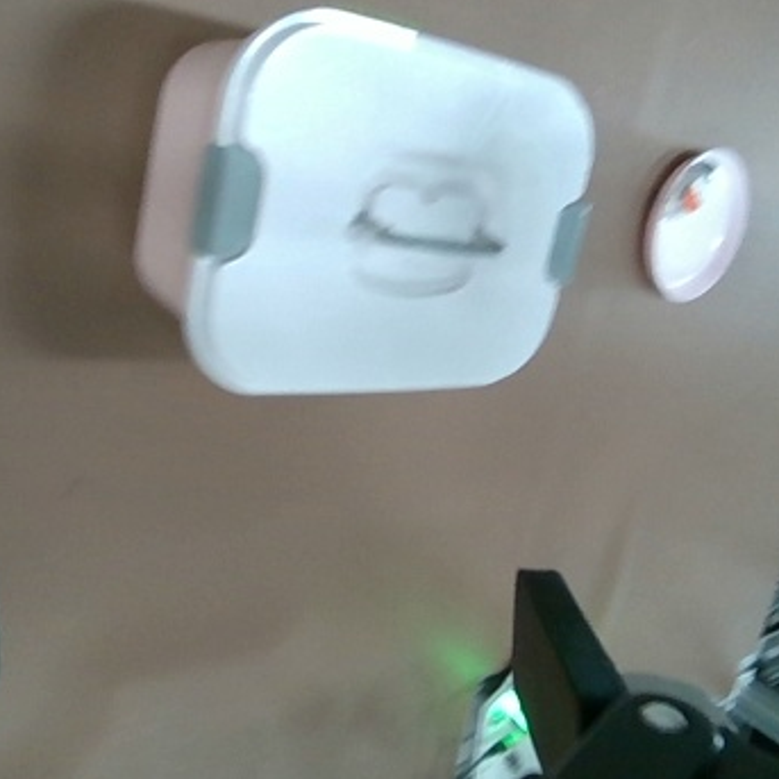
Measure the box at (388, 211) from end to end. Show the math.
Actual span: about 24.3 cm
Edges: (343, 394), (432, 37)
Span in pixels = sqrt((432 - 343)^2 + (394 - 37)^2) = 368 px
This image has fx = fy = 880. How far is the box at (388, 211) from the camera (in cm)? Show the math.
Distance = focal length * actual span / span in pixels = 880 * 24.3 / 368 = 58.1 cm
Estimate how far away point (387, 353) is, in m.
0.614
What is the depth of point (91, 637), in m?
0.719
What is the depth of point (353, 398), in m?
0.818
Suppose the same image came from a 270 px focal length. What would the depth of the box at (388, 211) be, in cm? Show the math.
Distance = focal length * actual span / span in pixels = 270 * 24.3 / 368 = 17.8 cm
